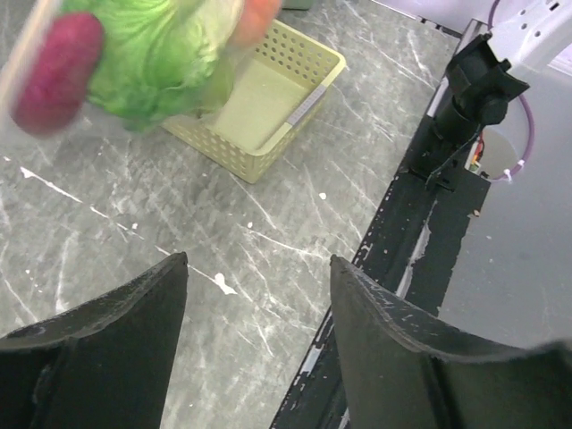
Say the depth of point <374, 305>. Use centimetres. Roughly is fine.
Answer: It's 9 cm away.
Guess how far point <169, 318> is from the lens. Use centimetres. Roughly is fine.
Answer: Somewhere near 12 cm.
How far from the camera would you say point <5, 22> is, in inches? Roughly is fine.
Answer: Estimated at 24 in.
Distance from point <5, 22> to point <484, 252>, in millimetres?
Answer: ~798 mm
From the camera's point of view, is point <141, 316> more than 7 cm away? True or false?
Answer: true
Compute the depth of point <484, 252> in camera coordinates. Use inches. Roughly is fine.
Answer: Maybe 20 in.
